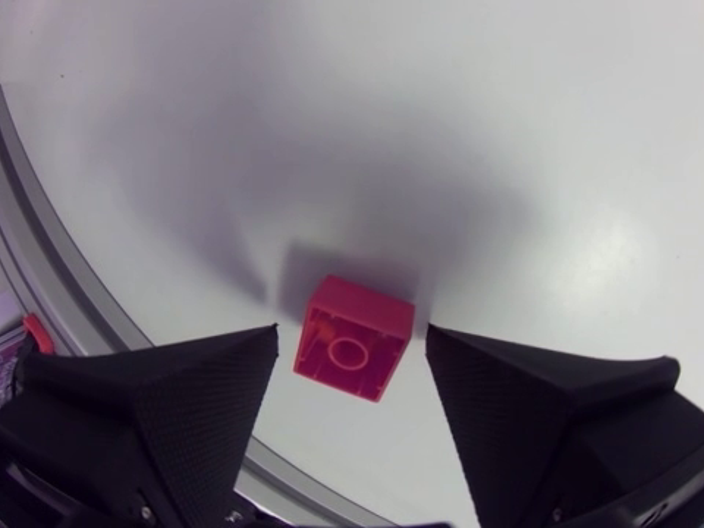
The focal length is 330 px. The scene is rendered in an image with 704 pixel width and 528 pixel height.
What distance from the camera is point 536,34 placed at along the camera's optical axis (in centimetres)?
6.9

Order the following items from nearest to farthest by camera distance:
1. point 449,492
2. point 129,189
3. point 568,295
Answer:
point 568,295 < point 129,189 < point 449,492

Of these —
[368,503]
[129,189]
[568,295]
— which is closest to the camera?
[568,295]

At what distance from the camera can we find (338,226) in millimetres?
110

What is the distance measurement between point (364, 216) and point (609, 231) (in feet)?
0.277

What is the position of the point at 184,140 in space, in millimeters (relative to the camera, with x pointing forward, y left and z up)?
(110, 65, 47)

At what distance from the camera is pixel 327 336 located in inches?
4.38

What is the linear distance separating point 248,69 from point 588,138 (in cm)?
11.2

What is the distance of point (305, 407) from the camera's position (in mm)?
152

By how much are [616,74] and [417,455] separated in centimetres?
18.5

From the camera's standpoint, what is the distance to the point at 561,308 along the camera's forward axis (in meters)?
0.102

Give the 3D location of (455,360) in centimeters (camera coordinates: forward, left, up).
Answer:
(9.2, -3.0, -2.8)

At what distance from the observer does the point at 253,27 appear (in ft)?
0.286

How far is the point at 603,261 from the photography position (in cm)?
9.1

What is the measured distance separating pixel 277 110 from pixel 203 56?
39 millimetres

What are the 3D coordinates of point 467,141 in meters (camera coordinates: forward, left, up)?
(0.089, -0.034, 0.036)

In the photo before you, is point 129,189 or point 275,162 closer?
point 275,162

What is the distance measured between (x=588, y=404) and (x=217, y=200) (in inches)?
4.94

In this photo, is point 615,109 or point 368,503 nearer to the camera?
point 615,109

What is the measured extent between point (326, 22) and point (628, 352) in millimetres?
169

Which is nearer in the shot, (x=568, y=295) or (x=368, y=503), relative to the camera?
(x=568, y=295)

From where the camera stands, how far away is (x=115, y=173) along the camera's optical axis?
0.125 meters

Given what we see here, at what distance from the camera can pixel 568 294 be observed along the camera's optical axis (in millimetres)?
99
